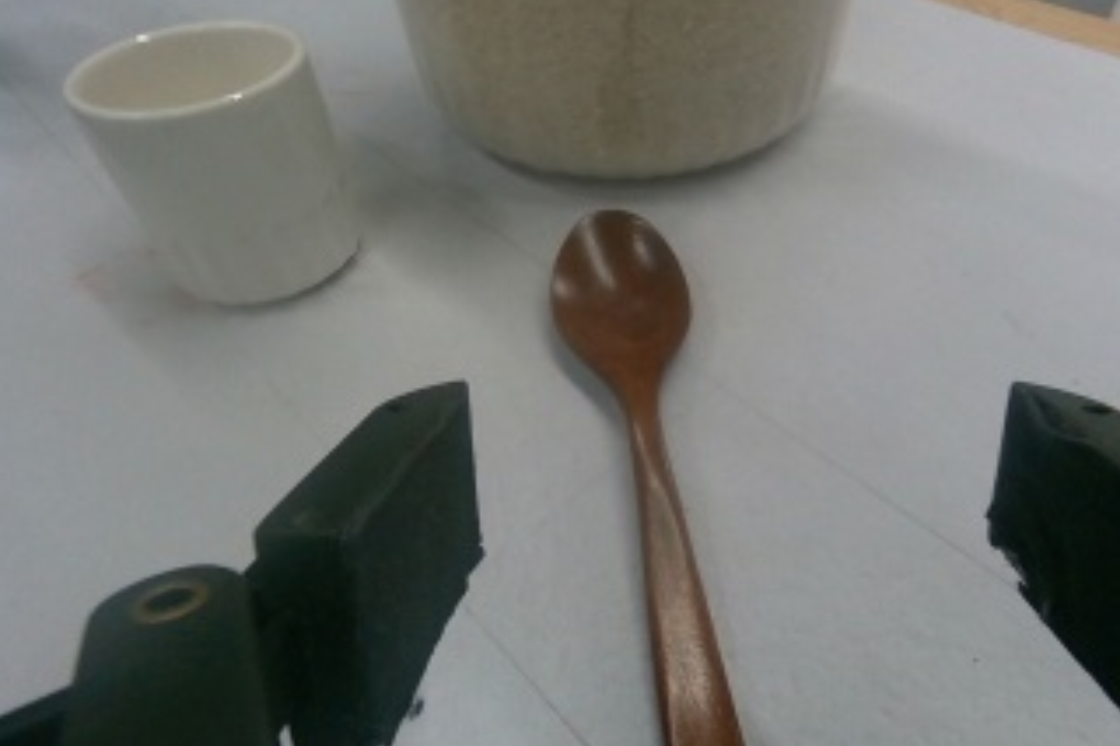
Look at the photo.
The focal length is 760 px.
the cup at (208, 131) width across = 5.9cm
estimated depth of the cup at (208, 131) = 20.0cm
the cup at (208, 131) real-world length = 8.6cm
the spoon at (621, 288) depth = 22.3cm
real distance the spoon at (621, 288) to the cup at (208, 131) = 11.7cm
